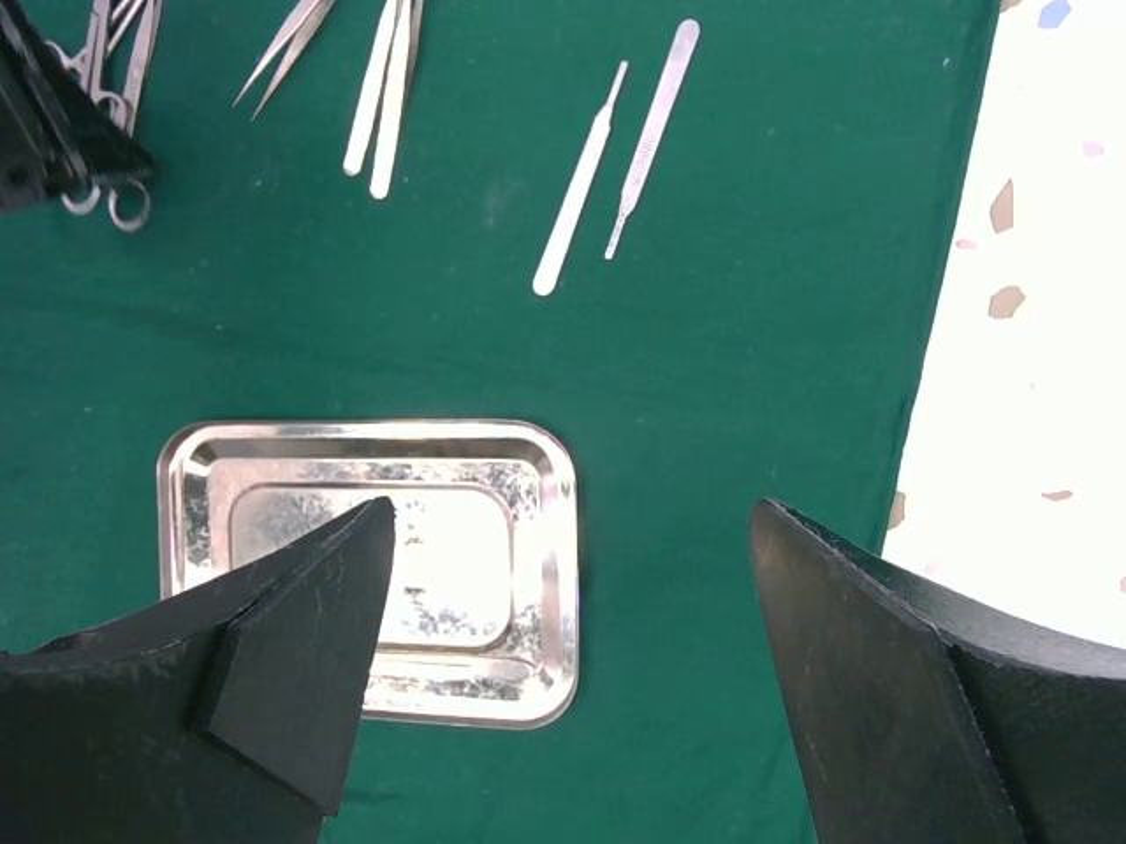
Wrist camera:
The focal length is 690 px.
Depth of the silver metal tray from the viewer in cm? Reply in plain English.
The distance from the camera to the silver metal tray is 37.7 centimetres.
